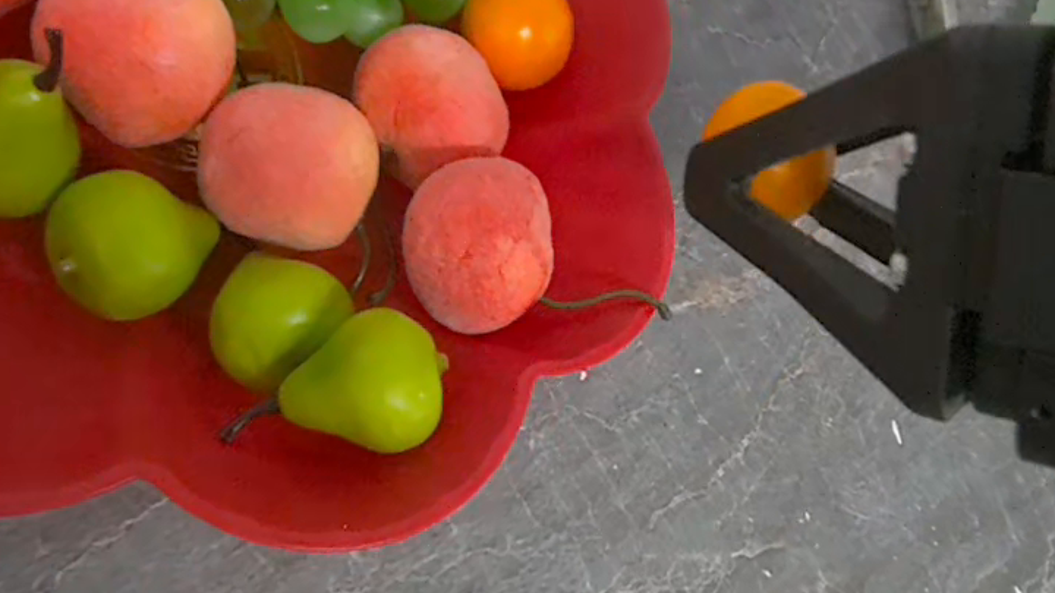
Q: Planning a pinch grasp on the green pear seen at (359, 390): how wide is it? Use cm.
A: roughly 3.0 cm
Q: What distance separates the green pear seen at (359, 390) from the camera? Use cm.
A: roughly 21.4 cm
